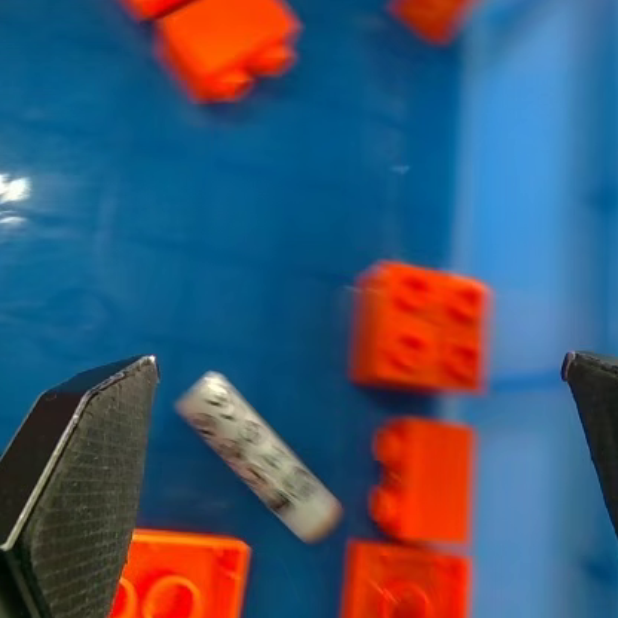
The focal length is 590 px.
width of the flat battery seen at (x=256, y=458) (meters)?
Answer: 0.013 m
